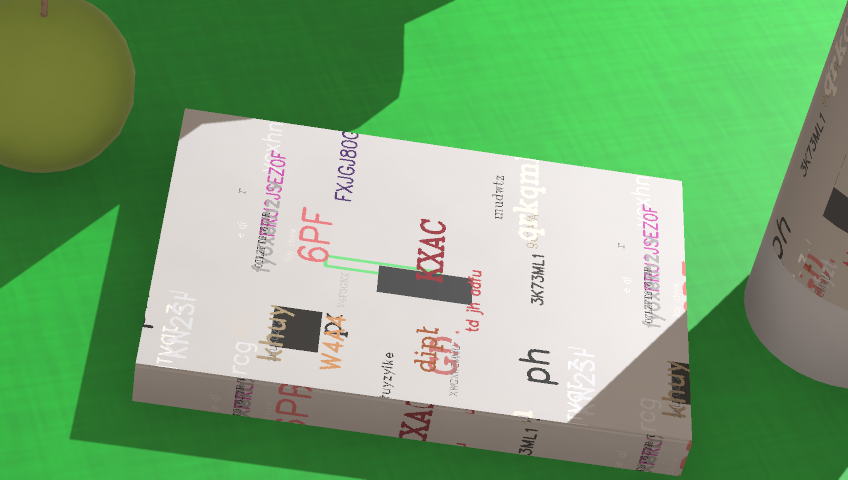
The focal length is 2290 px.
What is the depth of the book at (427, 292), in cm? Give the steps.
Actual size ≈ 19.8 cm
Edge pixels: (157, 254), (687, 330)
Apparent size = √((687 - 157)² + (330 - 254)²) = 535 px
Depth = focal length × actual size / apparent size = 2290 × 19.8 / 535 = 84.8 cm
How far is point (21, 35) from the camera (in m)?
0.84
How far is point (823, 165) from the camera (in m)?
0.82
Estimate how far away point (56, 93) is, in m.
0.84
